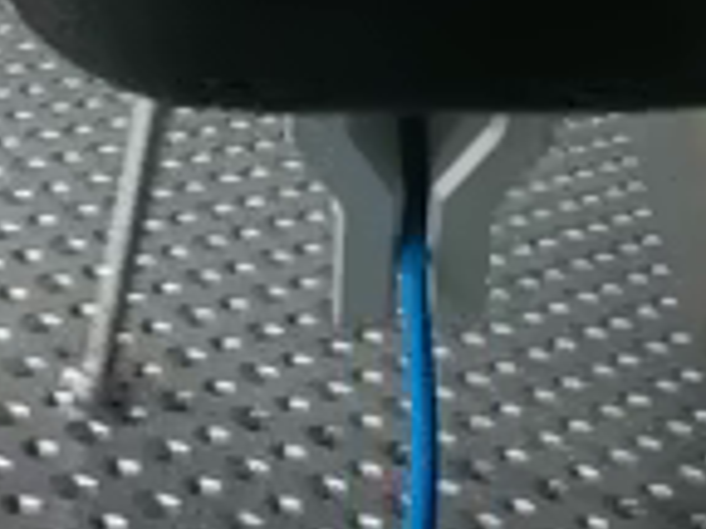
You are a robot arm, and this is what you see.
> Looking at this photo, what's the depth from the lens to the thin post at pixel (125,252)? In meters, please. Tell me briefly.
Looks like 0.355 meters.
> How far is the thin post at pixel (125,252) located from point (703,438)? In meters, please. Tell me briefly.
roughly 0.180 meters
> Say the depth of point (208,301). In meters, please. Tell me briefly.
About 0.425 meters.
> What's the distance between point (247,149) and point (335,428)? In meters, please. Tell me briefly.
roughly 0.146 meters
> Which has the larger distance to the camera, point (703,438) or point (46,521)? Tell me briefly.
Point (703,438) lies farther out.
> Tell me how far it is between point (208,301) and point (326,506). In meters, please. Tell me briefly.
The distance is about 0.085 meters.
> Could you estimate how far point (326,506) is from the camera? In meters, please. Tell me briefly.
Somewhere near 0.364 meters.
